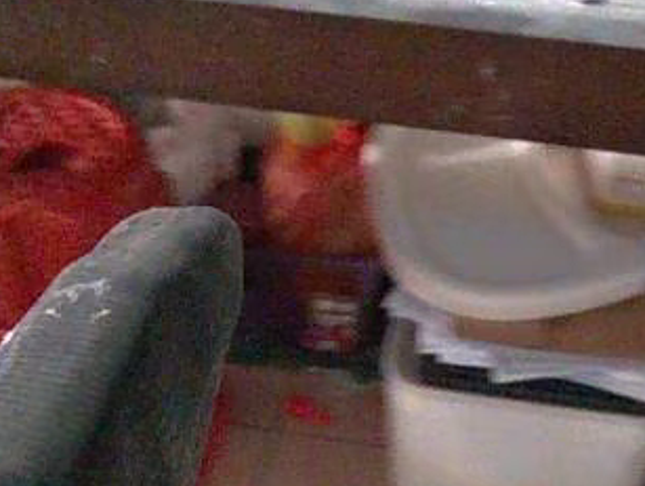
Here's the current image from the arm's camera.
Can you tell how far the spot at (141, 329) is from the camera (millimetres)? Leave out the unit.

73

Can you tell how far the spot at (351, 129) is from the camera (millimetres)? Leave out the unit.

1029

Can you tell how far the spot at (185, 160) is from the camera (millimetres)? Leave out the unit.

1071

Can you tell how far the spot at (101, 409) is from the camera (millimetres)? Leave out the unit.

66

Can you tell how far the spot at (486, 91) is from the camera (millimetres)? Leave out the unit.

469

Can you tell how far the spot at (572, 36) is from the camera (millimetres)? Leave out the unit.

437

